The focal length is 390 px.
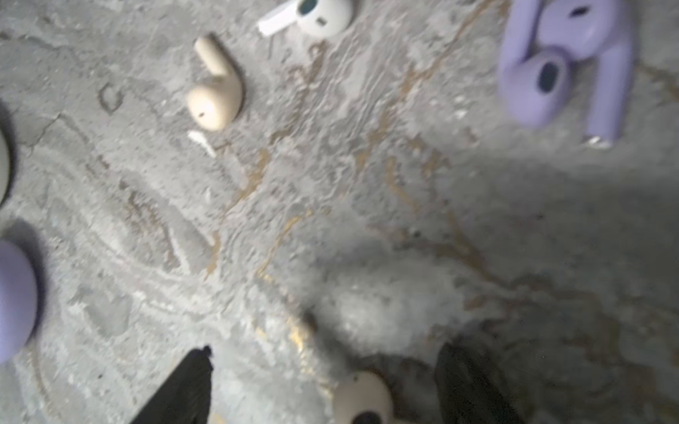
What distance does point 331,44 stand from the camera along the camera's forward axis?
10.9 centimetres

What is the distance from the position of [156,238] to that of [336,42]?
93 mm

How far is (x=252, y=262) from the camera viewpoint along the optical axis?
0.13 meters

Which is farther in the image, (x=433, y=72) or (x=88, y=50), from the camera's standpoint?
(x=88, y=50)

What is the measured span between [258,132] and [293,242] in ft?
0.12

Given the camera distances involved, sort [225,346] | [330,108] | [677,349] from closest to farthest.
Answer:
[677,349] < [330,108] < [225,346]

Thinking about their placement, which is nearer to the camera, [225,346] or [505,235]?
[505,235]

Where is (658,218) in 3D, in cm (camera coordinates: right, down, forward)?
(6.7, 0.1, 8.5)

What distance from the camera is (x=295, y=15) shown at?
0.10 m

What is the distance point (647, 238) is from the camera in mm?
87

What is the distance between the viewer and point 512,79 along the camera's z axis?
8.5 cm

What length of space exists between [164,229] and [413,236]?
9.0cm

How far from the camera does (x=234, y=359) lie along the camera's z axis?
132mm

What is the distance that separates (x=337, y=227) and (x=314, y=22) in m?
0.05

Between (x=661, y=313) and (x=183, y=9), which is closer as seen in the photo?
(x=661, y=313)

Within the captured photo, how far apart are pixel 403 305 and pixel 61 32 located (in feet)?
0.58

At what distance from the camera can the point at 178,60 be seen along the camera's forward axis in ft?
0.43

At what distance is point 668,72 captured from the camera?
0.267 ft

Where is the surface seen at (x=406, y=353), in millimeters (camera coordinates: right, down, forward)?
(17, 34, 110)

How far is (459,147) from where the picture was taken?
0.10 m

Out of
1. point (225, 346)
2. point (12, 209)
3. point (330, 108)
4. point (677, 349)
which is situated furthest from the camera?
point (12, 209)

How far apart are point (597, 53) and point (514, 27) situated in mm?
18

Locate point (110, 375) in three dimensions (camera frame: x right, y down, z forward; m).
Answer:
(-0.089, 0.058, 0.155)
